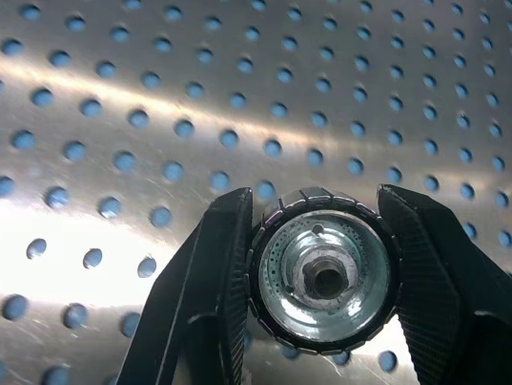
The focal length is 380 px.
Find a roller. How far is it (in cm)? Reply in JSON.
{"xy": [323, 268], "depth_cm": 8.1}
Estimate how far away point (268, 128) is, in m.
0.153
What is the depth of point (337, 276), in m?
0.081
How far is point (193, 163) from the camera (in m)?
0.140
